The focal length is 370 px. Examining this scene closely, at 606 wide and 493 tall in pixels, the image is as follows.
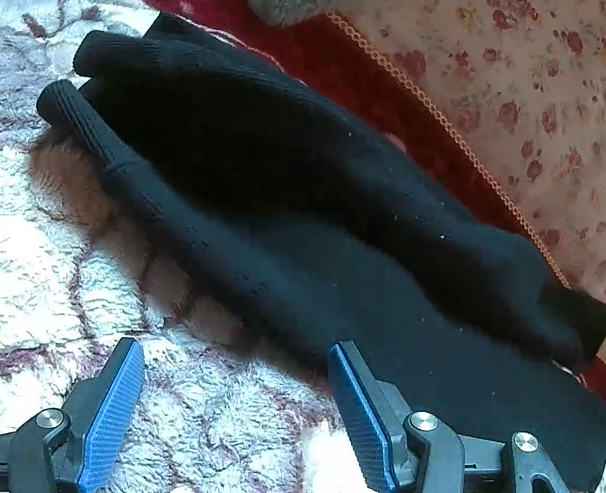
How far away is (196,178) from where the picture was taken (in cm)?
14.7

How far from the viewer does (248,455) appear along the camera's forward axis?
11.2cm

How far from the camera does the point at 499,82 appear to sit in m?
0.321

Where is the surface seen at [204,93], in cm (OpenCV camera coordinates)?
(-3.6, -5.9, 13.1)

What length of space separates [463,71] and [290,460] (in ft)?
1.184

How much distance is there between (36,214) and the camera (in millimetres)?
115

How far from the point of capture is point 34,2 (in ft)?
0.536

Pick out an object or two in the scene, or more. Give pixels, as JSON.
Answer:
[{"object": "black pants", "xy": [301, 203]}]

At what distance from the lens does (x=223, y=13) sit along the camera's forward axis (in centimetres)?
27.6

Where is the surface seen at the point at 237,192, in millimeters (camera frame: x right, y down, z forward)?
(-27, -22, 152)

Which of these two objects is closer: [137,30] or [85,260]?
[85,260]

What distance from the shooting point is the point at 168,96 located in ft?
0.430

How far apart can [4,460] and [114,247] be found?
0.088 metres

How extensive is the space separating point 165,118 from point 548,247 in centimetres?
44.4

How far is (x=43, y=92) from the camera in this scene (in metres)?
0.114

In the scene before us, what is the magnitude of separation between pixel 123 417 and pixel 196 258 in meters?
0.057

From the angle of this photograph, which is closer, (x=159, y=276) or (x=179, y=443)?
(x=179, y=443)

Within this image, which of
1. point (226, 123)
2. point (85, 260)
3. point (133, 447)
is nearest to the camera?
point (133, 447)
